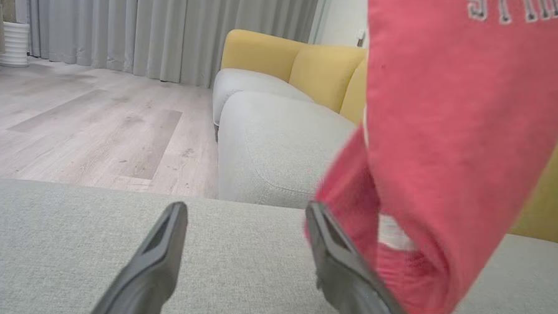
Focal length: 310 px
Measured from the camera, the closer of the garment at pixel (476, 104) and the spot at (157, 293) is the spot at (157, 293).
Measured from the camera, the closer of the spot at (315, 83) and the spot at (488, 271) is the spot at (488, 271).
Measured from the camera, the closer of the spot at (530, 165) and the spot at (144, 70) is the spot at (530, 165).
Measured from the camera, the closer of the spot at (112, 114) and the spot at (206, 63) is the spot at (112, 114).
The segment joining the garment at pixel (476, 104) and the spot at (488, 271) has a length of 12.2 inches.
